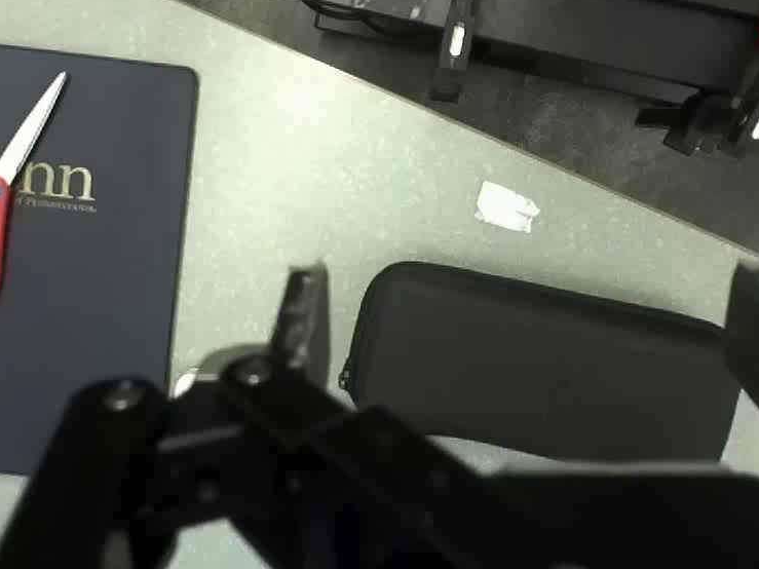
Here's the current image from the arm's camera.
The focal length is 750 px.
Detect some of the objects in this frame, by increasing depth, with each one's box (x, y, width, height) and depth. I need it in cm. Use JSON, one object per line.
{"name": "black zippered case", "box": [339, 262, 400, 199], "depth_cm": 46.4}
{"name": "white paper scrap", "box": [476, 181, 63, 52], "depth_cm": 50.2}

